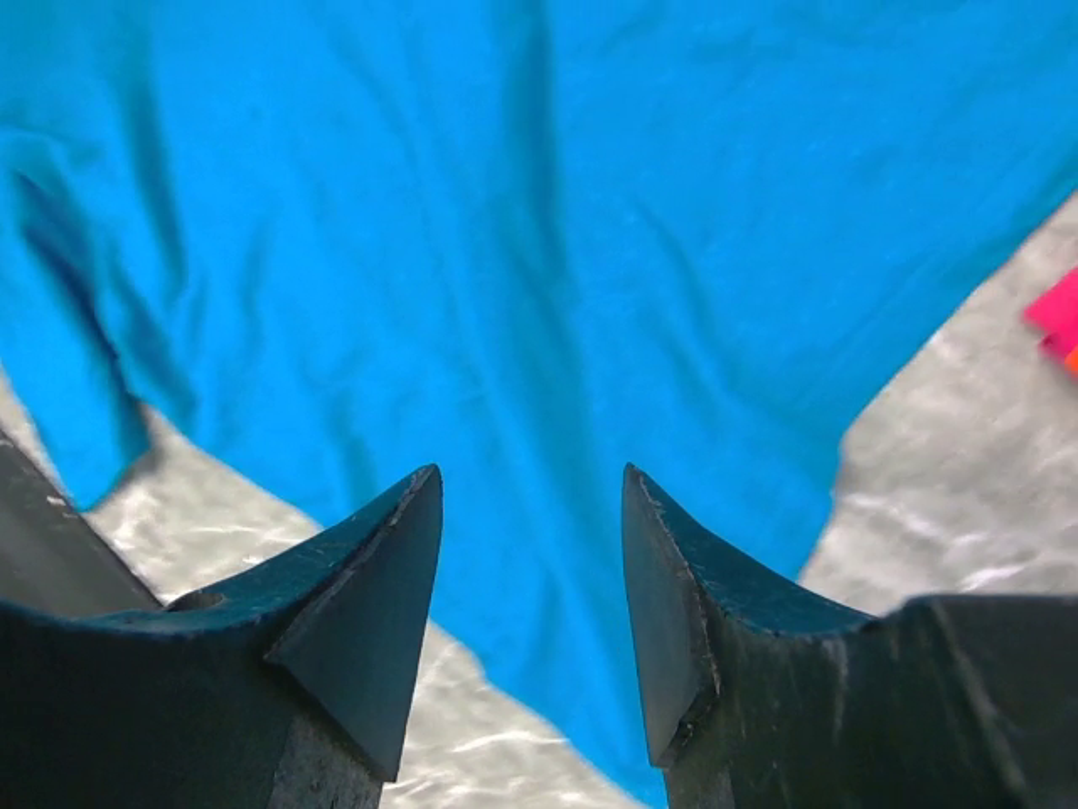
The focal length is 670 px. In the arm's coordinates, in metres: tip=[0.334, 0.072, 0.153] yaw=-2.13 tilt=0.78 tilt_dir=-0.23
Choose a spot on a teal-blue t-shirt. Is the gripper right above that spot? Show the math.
Teal-blue t-shirt: at (507, 221)
Spot straight below the gripper: (644, 397)
Offset right in the image ≈ -0.059 m
Offset up in the image ≈ 0.074 m
Image right, in the arm's axes = (cos(yaw), sin(yaw)) = (cos(-2.13), sin(-2.13)) = (-0.531, -0.848)
Image up, in the arm's axes = (-sin(yaw), cos(yaw)) = (0.848, -0.531)
Move = offset right × image right + offset up × image up = -0.059 × (-0.531, -0.848) + 0.074 × (0.848, -0.531) = (0.094, 0.011) m
New position = tip + move = (0.334, 0.072) + (0.094, 0.011) = (0.428, 0.083) m
Distance to move = √(0.094² + 0.011²) = 0.095 m
Lined up (within 0.02 m)? 0.095 ≥ 0.02, so no
